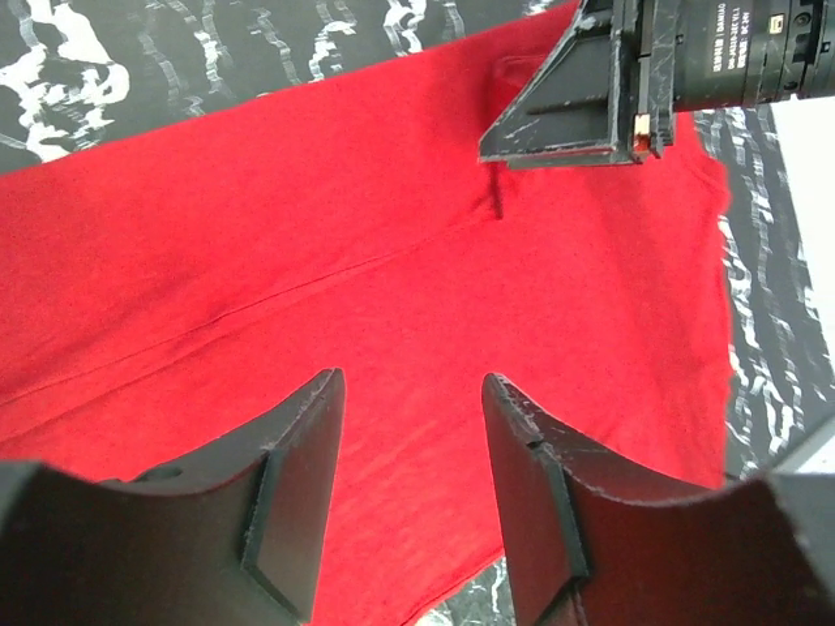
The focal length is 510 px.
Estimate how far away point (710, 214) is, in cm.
47.2
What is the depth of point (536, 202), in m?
0.393
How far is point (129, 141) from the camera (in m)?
0.280
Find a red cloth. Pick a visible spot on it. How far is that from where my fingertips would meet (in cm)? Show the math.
Where the fingertips would meet: at (412, 383), depth ~ 14.9 cm
Red cloth: at (204, 261), depth ~ 29.4 cm
Ahead = object depth - fingertip depth = 29.4 - 14.9 = 14.5 cm
Right of the fingertips ~ -12.3 cm
Down from the fingertips ~ -5.2 cm
Distance = sqrt(ahead**2 + right**2 + down**2) = sqrt(14.5**2 + (-12.3)**2 + (-5.2)**2) = 19.7 cm
